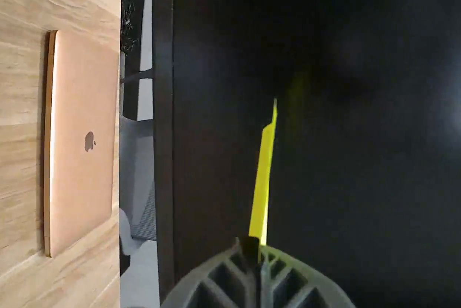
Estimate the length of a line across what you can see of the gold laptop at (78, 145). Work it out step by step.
Real span ≈ 30.7 cm
Opposite edges: (74, 243), (84, 36)
Apparent span = sqrt((84 - 74)^2 + (243 - 36)^2) = 207 px
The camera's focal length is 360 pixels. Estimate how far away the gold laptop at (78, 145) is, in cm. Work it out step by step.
Depth = focal length * real span / apparent span = 360 * 30.7 / 207 = 53.4 cm
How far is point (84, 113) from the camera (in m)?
0.524
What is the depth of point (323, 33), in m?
0.212
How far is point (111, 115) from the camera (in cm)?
62.3
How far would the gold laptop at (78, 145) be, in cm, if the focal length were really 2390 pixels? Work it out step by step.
Depth = focal length * real span / apparent span = 2390 * 30.7 / 207 = 354.5 cm
